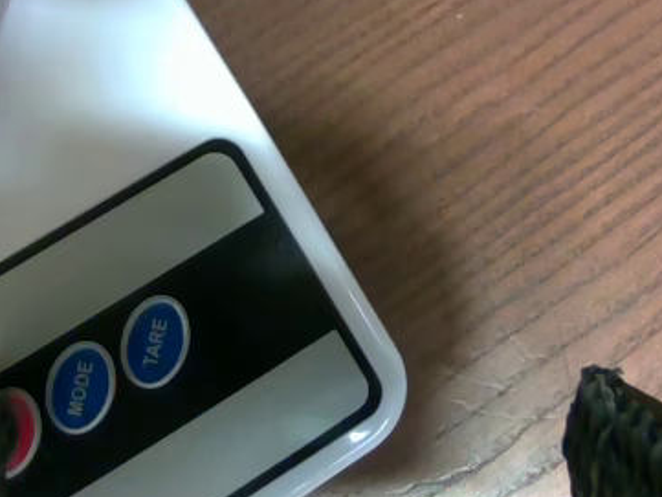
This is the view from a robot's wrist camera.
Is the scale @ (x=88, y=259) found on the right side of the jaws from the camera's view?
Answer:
Nope
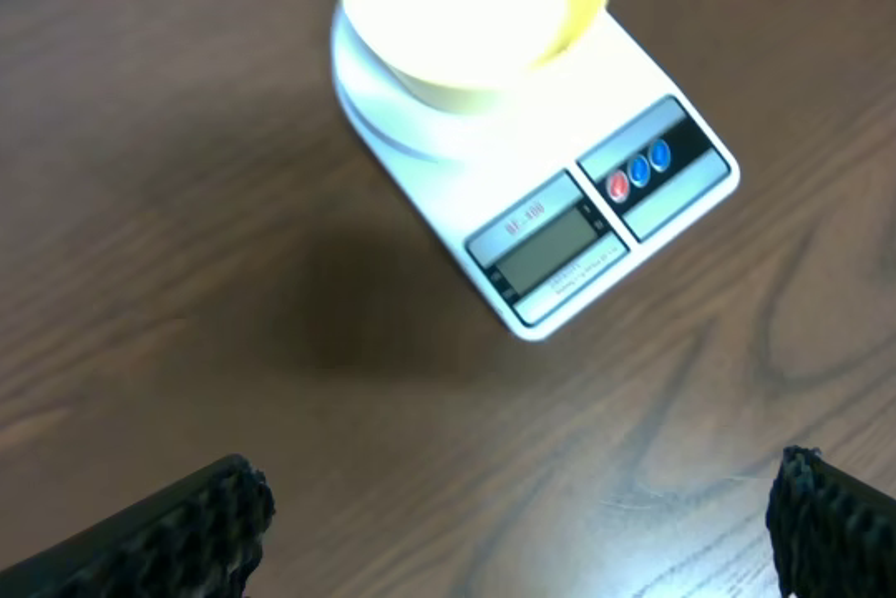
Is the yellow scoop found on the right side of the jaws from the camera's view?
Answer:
Nope
